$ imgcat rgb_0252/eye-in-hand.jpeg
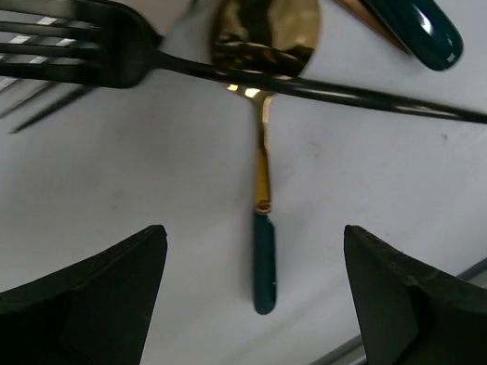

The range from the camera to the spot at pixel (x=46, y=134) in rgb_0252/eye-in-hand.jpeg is 14.6 cm.
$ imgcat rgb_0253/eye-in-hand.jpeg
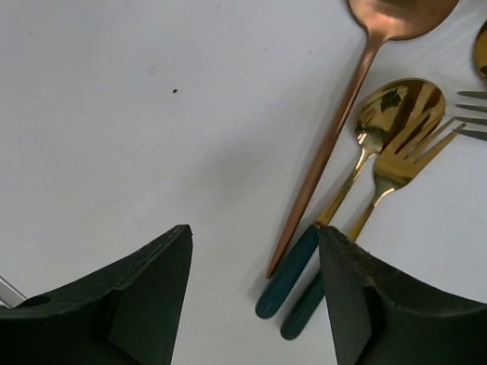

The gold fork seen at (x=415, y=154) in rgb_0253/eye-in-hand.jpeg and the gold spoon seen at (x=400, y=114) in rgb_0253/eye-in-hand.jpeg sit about 2.5 cm from each other.
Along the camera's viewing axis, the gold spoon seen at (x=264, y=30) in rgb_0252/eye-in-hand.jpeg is 12.6 cm out.
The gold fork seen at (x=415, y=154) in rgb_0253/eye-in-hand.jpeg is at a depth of 18.7 cm.
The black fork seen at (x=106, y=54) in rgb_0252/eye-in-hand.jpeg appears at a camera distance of 12.7 cm.
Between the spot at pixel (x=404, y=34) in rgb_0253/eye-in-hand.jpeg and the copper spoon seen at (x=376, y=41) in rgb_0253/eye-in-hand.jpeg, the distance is 1.3 cm.
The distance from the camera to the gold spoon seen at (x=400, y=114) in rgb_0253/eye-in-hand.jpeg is 17.7 cm.
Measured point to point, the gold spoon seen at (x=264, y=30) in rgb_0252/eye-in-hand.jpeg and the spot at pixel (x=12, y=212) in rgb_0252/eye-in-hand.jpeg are 13.4 cm apart.
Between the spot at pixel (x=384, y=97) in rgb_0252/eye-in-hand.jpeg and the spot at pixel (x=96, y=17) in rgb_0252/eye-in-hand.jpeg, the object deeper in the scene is the spot at pixel (x=384, y=97) in rgb_0252/eye-in-hand.jpeg.
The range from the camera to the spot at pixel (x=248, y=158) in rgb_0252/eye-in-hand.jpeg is 16.3 cm.
